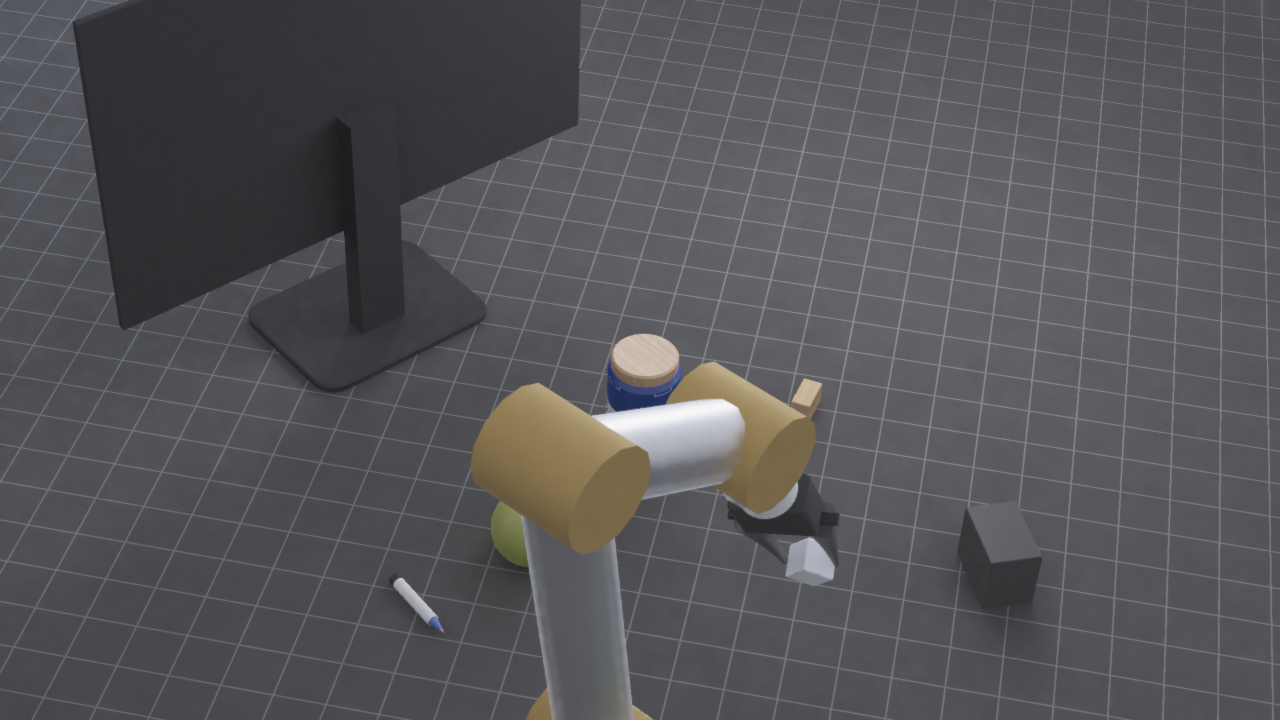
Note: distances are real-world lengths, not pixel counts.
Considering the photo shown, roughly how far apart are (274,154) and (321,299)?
0.27 meters

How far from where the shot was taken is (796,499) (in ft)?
6.08

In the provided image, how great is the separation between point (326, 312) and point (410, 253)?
0.13m

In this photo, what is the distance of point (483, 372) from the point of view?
2371 mm

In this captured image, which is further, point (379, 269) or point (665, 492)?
point (379, 269)

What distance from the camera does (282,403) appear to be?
232.3 centimetres

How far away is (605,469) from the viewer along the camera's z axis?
152.8 centimetres

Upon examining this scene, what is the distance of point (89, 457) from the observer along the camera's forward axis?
225.3cm

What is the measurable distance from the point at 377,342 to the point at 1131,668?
0.85 m

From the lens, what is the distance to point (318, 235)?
2.31m

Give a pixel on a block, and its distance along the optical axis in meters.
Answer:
(807, 397), 2.321 meters

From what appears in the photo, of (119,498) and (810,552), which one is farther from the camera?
(119,498)

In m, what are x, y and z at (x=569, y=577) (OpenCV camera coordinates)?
(-0.051, 0.158, 1.616)

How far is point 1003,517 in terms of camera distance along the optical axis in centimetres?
214.5

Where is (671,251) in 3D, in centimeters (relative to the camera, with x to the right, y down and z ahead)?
(3.6, -12.3, 253.7)

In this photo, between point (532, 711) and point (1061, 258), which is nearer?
point (532, 711)

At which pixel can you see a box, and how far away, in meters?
(999, 555), 2.107 meters

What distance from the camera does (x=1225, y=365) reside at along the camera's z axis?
95.42 inches

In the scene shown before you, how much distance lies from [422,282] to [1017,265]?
26.56 inches
